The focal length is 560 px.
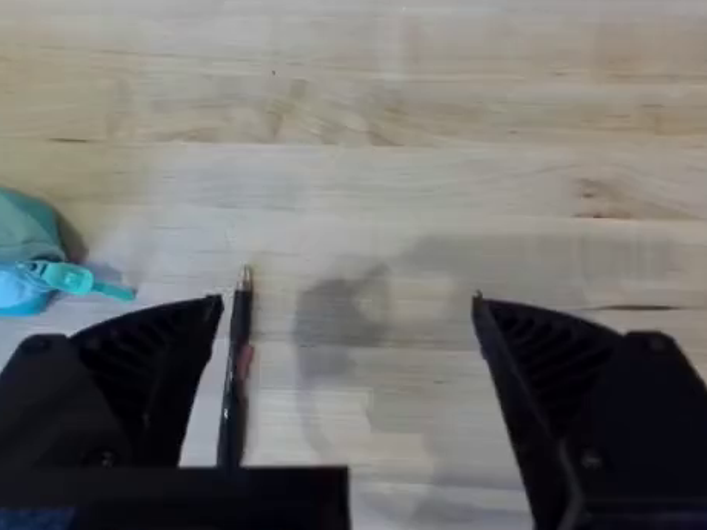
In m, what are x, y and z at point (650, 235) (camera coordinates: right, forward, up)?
(0.196, 0.375, 0.019)

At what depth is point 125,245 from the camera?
394 millimetres

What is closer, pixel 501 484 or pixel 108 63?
pixel 501 484

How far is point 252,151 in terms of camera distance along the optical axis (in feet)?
1.289

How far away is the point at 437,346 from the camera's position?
38.0cm

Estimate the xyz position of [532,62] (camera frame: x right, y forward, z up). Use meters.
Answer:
(0.122, 0.385, 0.139)

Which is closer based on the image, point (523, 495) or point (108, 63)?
point (523, 495)

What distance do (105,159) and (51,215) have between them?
0.178 ft

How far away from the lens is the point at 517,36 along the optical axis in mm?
386

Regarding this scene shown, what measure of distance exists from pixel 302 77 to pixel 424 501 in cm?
30.2

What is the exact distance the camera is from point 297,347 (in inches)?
15.16

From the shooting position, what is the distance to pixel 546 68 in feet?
1.261

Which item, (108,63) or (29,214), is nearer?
(29,214)

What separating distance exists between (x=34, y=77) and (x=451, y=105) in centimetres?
30.1

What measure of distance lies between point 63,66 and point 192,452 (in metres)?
0.292

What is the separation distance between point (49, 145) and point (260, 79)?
160 millimetres

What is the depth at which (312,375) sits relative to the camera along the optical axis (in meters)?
0.384

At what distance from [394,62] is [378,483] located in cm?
28.8

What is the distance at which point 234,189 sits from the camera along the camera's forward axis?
0.392 metres

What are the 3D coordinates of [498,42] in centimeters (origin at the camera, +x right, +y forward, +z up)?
(10.0, 38.7, 15.4)

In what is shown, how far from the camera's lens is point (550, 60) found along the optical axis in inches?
15.14
